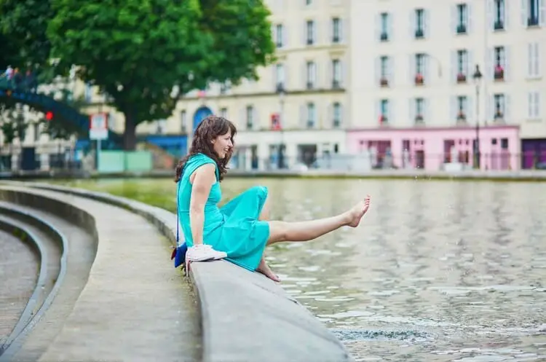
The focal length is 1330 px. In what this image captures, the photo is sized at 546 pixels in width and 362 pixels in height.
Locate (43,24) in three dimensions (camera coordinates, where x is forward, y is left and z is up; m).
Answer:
(57.81, 9.99, 6.81)

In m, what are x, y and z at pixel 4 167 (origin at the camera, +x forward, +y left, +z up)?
(78.94, 15.93, 0.78)

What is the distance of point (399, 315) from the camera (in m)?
10.5

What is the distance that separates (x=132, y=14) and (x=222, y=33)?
6306mm

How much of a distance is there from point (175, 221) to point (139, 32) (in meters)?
40.4

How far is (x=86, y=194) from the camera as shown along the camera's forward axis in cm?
2800

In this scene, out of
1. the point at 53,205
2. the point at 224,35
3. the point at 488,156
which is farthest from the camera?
the point at 488,156

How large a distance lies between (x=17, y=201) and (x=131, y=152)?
3654 cm

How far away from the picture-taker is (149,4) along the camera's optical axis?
2169 inches

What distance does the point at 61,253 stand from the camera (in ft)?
59.5

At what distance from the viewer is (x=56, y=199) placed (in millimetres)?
24062

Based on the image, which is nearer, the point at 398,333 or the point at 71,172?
the point at 398,333

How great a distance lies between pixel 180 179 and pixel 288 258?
5.76 m

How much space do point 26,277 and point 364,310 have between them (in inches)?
240

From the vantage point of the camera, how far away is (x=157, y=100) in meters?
60.2

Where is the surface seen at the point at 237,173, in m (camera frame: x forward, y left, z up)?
(65.88, 1.75, 0.36)

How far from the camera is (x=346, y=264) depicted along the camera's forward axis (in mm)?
15445

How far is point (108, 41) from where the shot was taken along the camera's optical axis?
54781mm

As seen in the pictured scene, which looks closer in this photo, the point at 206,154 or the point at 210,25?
the point at 206,154

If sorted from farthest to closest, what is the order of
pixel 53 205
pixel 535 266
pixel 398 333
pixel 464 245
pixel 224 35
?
pixel 224 35 > pixel 53 205 > pixel 464 245 > pixel 535 266 > pixel 398 333

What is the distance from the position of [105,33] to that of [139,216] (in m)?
36.5

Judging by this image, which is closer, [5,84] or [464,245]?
[464,245]

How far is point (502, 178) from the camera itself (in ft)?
181
